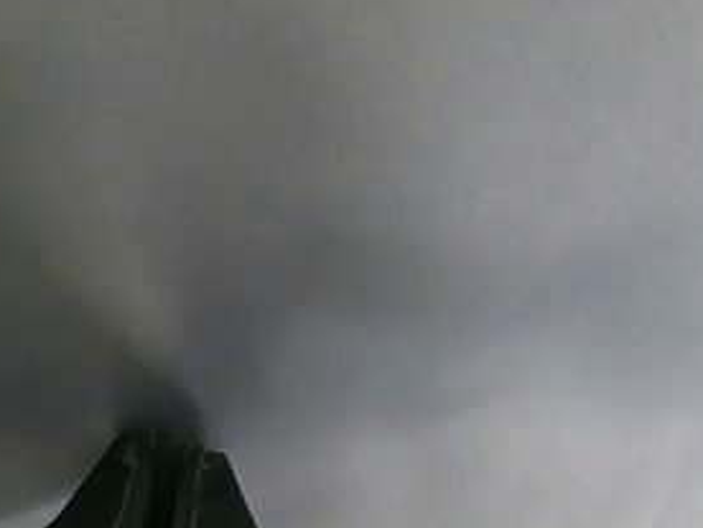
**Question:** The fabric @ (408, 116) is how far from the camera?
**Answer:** 0.134 meters

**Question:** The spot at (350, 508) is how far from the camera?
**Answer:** 0.167 meters

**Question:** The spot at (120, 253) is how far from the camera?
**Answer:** 0.127 meters

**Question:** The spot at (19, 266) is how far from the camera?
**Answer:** 0.122 meters

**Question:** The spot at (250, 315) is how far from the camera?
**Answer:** 0.140 meters

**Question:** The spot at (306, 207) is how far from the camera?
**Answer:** 0.135 meters

